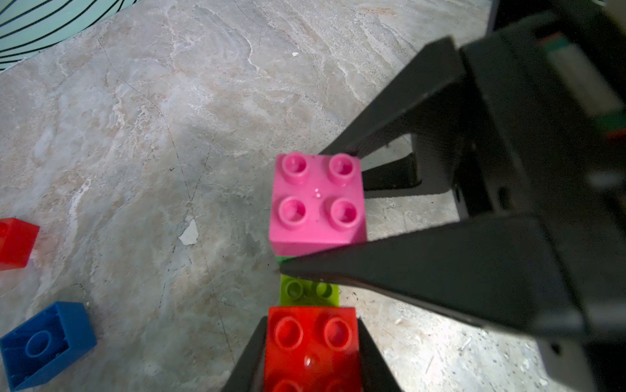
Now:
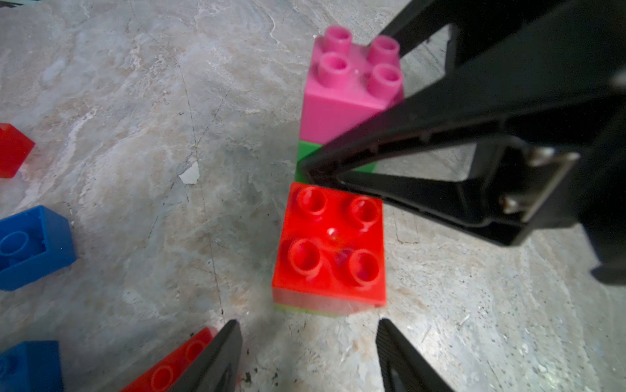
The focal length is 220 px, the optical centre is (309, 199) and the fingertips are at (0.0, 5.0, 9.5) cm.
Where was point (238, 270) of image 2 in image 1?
[247, 327]
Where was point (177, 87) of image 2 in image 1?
[164, 139]
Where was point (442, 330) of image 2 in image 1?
[444, 358]
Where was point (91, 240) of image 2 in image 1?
[108, 318]
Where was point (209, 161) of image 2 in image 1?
[205, 217]
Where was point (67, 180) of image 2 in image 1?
[75, 260]
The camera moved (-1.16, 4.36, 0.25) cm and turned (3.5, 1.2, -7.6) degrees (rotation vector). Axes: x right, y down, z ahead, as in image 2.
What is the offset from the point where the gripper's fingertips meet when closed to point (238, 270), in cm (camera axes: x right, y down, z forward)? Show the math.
In image 1: (247, 327)
Lens distortion: small
Corrected for the turn = (247, 327) rotated by (-3.5, -1.2, 7.6) degrees = (221, 336)
Parallax in y = 336 - 270 = 66 px
Pixels from centre = 336 - 199 = 137 px
Depth = (focal length · move down - pixels from centre · move ahead) / parallax = (220 · 4.36 - 137 · 0.25) / 66 = (959.2 - 34.25) / 66 = 924.95 / 66 = 14.0 cm
Right of the camera ≈ -4.5 cm
Down from the camera ≈ 4.2 cm
Offset = (right, down, depth) - fingertips = (-4.5, 4.2, 14.0) - (0.0, 5.0, 9.5) = (-4.5, -0.8, 4.5) cm
Between the fingers? no
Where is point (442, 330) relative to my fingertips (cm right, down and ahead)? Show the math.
In image 1: (444, 358)
Lens distortion: small
Corrected for the turn = (444, 358) rotated by (-3.5, -1.2, 7.6) degrees = (420, 395)
Parallax in y = 395 - 330 = 65 px
Pixels from centre = 395 - 199 = 196 px
Depth = (focal length · move down - pixels from centre · move ahead) / parallax = (220 · 4.36 - 196 · 0.25) / 65 = (959.2 - 49) / 65 = 910.2 / 65 = 14.0 cm
Right of the camera ≈ 8.5 cm
Down from the camera ≈ 7.8 cm
Offset = (right, down, depth) - fingertips = (8.5, 7.8, 14.0) - (0.0, 5.0, 9.5) = (8.5, 2.8, 4.5) cm
Between the fingers? no
